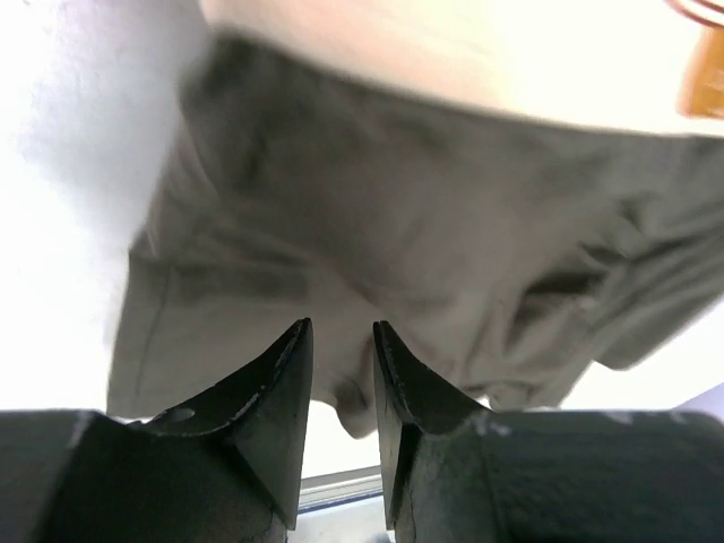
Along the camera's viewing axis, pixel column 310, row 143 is 10.7 centimetres out.
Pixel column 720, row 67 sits 12.7 centimetres from the camera.
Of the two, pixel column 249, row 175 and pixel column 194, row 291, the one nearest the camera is pixel column 249, row 175.
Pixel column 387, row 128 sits 11.0 centimetres from the camera.
